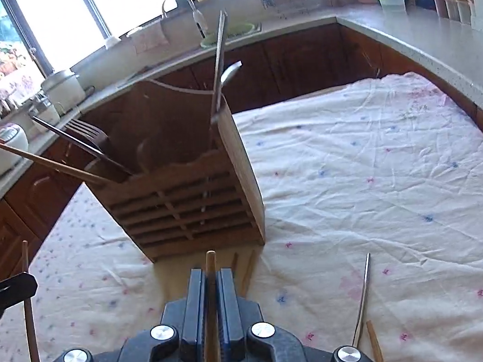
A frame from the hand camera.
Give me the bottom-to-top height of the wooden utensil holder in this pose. It stands 12.3 cm high.
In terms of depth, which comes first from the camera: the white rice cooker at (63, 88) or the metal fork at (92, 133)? Closer: the metal fork
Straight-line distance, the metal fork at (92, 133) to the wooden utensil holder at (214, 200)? Just about 15.6 cm.
